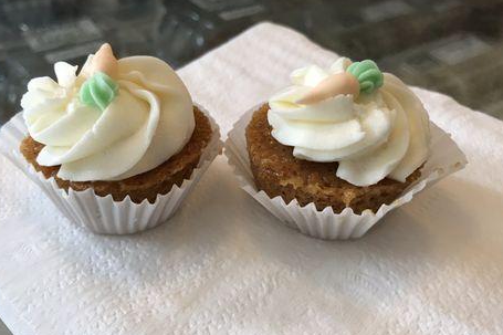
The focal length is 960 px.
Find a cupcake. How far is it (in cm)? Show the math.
Position in the image: (339, 148)
Edges: (231, 161), (448, 137)
Size in pixels = √((448 − 231)² + (161 − 137)²) = 218 px
Actual size ≈ 5.1 cm
Depth = focal length × actual size / size in pixels = 960 × 5.1 / 218 = 22.5 cm
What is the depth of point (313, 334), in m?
0.214
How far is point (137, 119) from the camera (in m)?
0.221
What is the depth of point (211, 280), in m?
0.224
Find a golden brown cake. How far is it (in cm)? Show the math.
Position in the image: (140, 180)
Edges: (37, 169), (198, 160)
Size in pixels = √((198 − 37)² + (169 − 160)²) = 161 px
Actual size ≈ 3.8 cm
Depth = focal length × actual size / size in pixels = 960 × 3.8 / 161 = 22.7 cm
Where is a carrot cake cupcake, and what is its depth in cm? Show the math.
Position in the image: (115, 131)
Edges: (24, 122), (219, 142)
Size in pixels = √((219 − 24)² + (142 − 122)²) = 196 px
Actual size ≈ 4.6 cm
Depth = focal length × actual size / size in pixels = 960 × 4.6 / 196 = 22.5 cm
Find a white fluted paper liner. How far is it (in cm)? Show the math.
Position in the image: (347, 218)
Edges: (241, 187), (464, 165)
Size in pixels = √((464 − 241)² + (187 − 165)²) = 224 px
Actual size ≈ 5.5 cm
Depth = focal length × actual size / size in pixels = 960 × 5.5 / 224 = 23.6 cm
